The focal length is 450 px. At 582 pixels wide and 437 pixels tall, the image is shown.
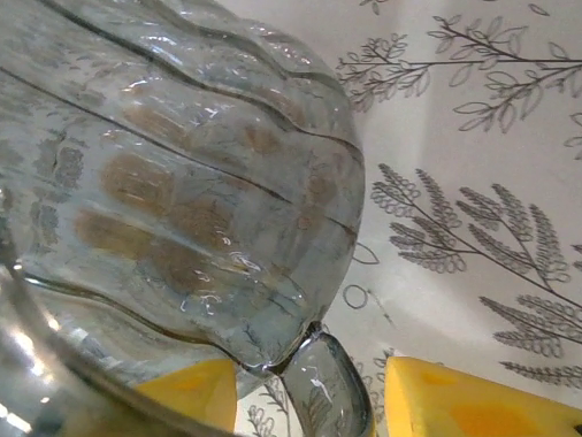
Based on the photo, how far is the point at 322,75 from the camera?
13.8 cm

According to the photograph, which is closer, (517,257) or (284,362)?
(517,257)

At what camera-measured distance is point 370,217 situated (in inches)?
4.56

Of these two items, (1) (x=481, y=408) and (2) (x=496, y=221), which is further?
(2) (x=496, y=221)

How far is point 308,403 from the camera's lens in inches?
4.51

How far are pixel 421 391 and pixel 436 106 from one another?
0.072 m

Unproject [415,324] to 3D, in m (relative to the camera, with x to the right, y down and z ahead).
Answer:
(0.029, 0.025, 0.103)

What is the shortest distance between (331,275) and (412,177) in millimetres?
33

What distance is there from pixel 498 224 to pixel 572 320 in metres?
0.024

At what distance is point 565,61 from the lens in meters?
0.102

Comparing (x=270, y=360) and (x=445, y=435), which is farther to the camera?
(x=270, y=360)

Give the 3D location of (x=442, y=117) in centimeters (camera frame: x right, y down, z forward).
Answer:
(3.9, -2.6, 11.3)

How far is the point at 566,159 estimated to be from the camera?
96 mm

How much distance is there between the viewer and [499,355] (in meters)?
0.093

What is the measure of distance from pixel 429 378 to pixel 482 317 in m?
0.025

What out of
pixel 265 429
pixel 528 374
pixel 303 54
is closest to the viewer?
pixel 528 374

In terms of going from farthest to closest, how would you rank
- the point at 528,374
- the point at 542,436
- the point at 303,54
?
the point at 303,54 > the point at 528,374 > the point at 542,436

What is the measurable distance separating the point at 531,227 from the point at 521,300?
0.016 meters

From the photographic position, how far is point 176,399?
0.246 feet

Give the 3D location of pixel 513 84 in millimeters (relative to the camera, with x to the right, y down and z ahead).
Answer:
(54, -33, 106)

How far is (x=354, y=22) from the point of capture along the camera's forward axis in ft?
0.443

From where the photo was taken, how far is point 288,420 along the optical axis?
0.370 feet
